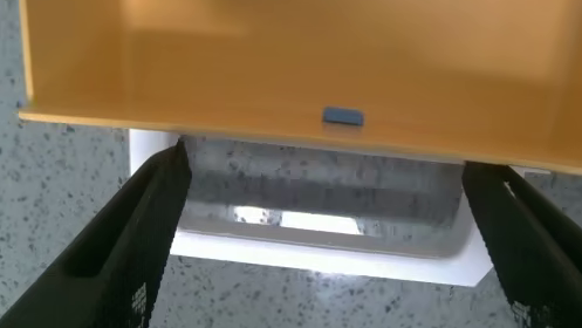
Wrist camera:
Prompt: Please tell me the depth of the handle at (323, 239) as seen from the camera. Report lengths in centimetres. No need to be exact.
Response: 18 cm

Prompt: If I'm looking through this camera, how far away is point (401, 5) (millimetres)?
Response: 159 mm

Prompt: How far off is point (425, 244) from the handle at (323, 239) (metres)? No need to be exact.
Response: 0.05 m

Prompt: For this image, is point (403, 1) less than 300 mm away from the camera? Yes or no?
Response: yes

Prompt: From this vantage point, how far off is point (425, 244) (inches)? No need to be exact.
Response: 7 in

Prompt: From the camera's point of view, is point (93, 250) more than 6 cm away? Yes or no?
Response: yes

